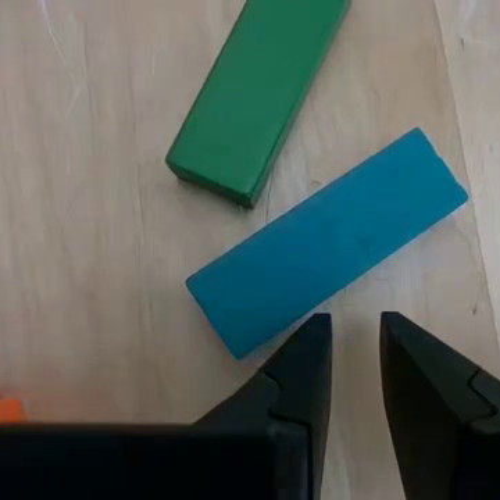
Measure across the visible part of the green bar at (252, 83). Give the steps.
Real size: about 2.4 cm
Opposite edges: (214, 65), (300, 106)
Size in the image = sqrt((300 - 214)^2 + (106 - 65)^2) = 95 px
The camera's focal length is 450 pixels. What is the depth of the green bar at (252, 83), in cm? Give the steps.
Depth = focal length * real size / size in the image = 450 * 2.4 / 95 = 11.4 cm
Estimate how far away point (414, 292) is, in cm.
12.6
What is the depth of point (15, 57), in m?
0.126
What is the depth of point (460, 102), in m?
0.135
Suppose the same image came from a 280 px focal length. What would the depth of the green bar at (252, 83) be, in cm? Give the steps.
Depth = focal length * real size / size in the image = 280 * 2.4 / 95 = 7.1 cm
